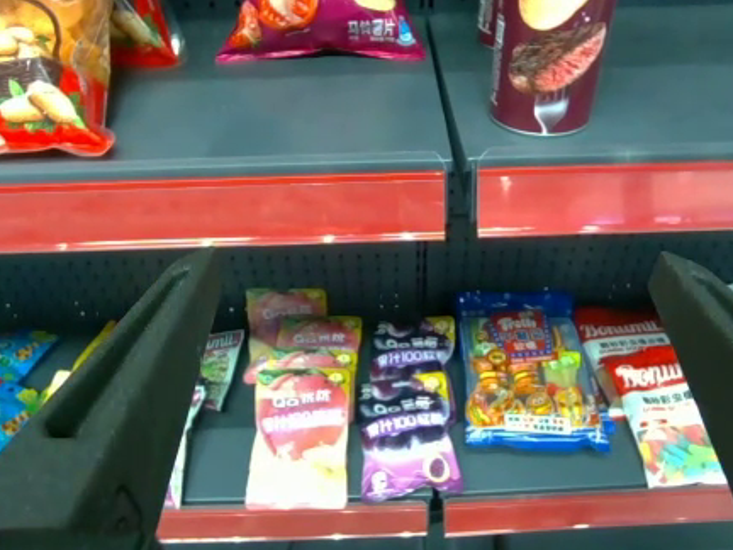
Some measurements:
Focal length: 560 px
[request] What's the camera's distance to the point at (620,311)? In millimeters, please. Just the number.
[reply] 770
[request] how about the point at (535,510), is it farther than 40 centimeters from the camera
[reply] Yes.
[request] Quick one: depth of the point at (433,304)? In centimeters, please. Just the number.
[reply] 80.5
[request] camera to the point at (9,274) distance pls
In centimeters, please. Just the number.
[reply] 82.2
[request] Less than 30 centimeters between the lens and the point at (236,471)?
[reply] No.
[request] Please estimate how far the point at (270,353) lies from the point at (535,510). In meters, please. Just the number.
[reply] 0.371
